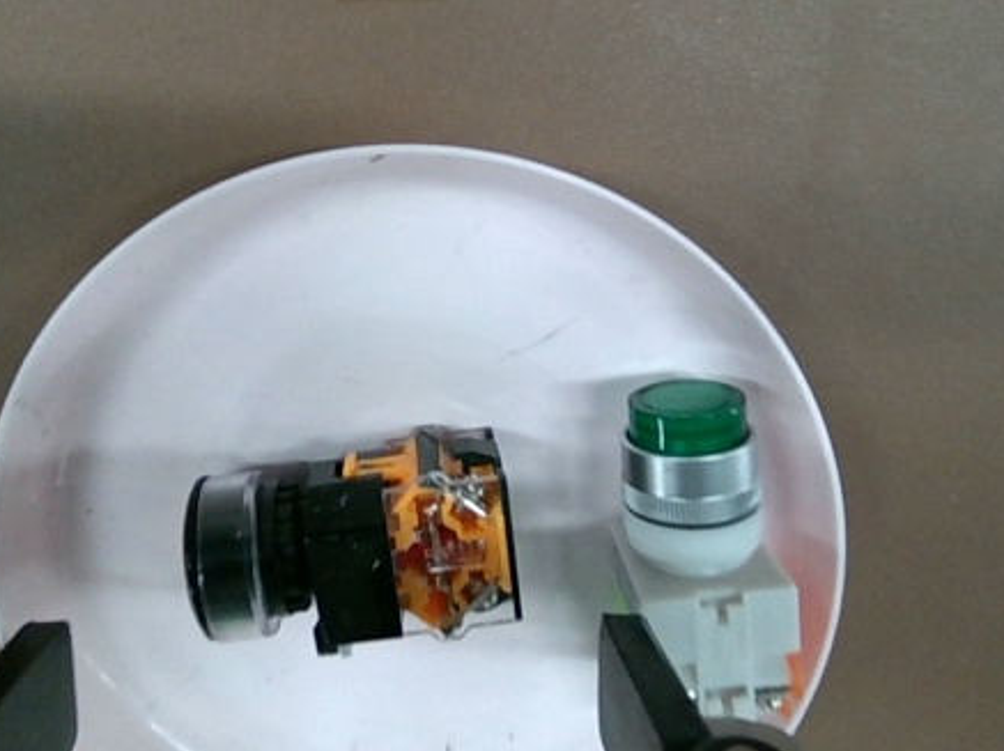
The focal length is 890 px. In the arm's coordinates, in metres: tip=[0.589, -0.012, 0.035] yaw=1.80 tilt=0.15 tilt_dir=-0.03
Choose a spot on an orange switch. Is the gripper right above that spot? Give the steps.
Orange switch: at (371, 559)
Spot straight below the gripper: (349, 593)
Offset right in the picture ~ 0.005 m
Offset up in the picture ~ 0.008 m
Picture right, in the arm's axes = (cos(yaw), sin(yaw)) = (cos(1.80), sin(1.80)) = (-0.227, 0.974)
Picture up, in the arm's axes = (-sin(yaw), cos(yaw)) = (-0.974, -0.227)
Move = offset right * picture right + offset up * picture up = 0.005 * (-0.227, 0.974) + 0.008 * (-0.974, -0.227) = (-0.009, 0.003) m
Goal = tip + move = (0.589, -0.012) + (-0.009, 0.003) = (0.580, -0.009) m
Length of the move = sqrt((-0.009)**2 + 0.003**2) = 0.009 m
Lined up (within 0.02 m)? 0.009 < 0.02, so yes
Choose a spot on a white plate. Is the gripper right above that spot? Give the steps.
White plate: at (233, 292)
Spot straight below the gripper: (349, 593)
Offset right in the picture ~ -0.026 m
Offset up in the picture ~ 0.056 m
Picture right, in the arm's axes = (cos(yaw), sin(yaw)) = (cos(1.80), sin(1.80)) = (-0.227, 0.974)
Picture up, in the arm's axes = (-sin(yaw), cos(yaw)) = (-0.974, -0.227)
Move = offset right * picture right + offset up * picture up = -0.026 * (-0.227, 0.974) + 0.056 * (-0.974, -0.227) = (-0.049, -0.038) m
Goal = tip + move = (0.589, -0.012) + (-0.049, -0.038) = (0.540, -0.050) m
Length of the move = sqrt((-0.049)**2 + (-0.038)**2) = 0.062 m
Lined up (within 0.02 m)? 0.062 >= 0.02, so no
